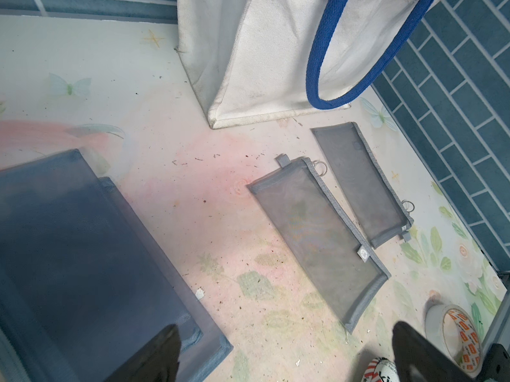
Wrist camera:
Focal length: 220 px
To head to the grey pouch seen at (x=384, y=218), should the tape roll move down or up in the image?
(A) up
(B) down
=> A
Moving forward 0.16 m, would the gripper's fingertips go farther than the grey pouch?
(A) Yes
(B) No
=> B
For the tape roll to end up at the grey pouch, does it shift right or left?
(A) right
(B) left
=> B
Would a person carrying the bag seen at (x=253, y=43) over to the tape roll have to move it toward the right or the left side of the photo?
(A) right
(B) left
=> A
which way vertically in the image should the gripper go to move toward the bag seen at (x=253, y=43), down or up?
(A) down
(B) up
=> B
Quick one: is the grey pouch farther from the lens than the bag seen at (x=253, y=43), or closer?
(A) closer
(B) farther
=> B
